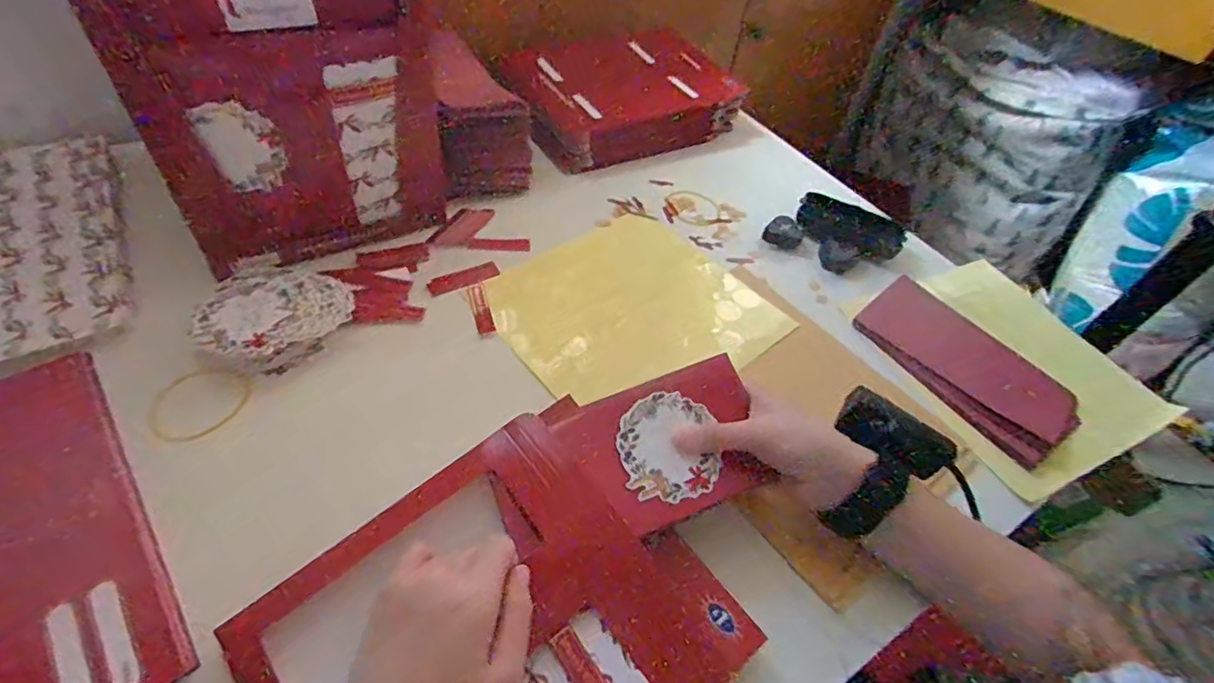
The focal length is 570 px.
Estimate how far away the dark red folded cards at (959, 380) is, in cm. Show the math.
Edge pixels: (878, 294), (1062, 441)
Real size ≈ 21.2 cm
Size in pixels = √((1062 - 878)² + (441 - 294)²) = 236 px
Distance = focal length · real size / size in pixels = 570 · 21.2 / 236 = 51.2 cm
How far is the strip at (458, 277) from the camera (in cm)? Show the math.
Edge pixels: (427, 290), (497, 268)
Real size ≈ 6.7 cm
Size in pixels = √((497 - 427)² + (290 - 268)²) = 73 px
Distance = focal length · real size / size in pixels = 570 · 6.7 / 73 = 52.3 cm
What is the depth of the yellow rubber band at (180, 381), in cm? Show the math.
Edge pixels: (150, 429), (251, 378)
Real size ≈ 8.2 cm
Size in pixels = √((251 - 150)² + (429 - 378)²) = 113 px
Distance = focal length · real size / size in pixels = 570 · 8.2 / 113 = 41.4 cm
